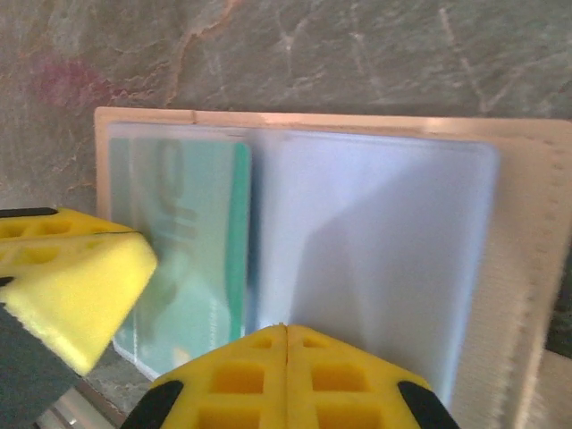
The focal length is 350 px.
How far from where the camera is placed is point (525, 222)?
0.217 feet

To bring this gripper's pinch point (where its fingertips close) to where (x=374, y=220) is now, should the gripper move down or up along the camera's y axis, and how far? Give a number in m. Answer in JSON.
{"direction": "up", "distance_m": 0.033}

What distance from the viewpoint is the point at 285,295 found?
3.76 inches

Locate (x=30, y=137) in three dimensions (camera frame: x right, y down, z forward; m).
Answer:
(-0.163, -0.047, 0.218)

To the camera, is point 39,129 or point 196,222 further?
point 39,129

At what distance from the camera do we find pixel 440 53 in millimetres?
73

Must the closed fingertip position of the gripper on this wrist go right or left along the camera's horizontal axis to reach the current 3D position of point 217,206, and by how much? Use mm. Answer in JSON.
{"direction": "left", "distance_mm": 21}

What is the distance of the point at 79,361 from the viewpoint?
0.099 meters

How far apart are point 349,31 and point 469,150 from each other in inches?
1.67

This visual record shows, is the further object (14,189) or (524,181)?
(14,189)

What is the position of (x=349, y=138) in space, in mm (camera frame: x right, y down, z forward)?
(14, -17, 81)

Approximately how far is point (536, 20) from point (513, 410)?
74mm

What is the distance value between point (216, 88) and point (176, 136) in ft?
0.069

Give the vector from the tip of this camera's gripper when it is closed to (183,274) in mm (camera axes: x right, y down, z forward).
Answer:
(-35, -14, 22)

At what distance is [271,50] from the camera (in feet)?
0.328

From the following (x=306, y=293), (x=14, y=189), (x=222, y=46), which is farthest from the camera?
(x=14, y=189)

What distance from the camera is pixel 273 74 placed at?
100 millimetres

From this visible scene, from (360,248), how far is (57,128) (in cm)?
19.1

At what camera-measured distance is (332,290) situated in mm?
87

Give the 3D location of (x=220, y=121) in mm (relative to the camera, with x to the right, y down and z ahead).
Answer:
(-23, -29, 114)

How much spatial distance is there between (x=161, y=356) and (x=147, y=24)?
0.127 m

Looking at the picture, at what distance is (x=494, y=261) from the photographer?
2.73 inches

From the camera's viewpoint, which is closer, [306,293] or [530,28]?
[530,28]

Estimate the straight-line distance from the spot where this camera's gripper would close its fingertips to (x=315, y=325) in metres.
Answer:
0.009

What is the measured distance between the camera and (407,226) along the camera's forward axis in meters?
0.075

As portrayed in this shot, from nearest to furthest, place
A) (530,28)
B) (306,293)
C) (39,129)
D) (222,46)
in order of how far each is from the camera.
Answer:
(530,28), (306,293), (222,46), (39,129)

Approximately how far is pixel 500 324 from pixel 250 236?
64 millimetres
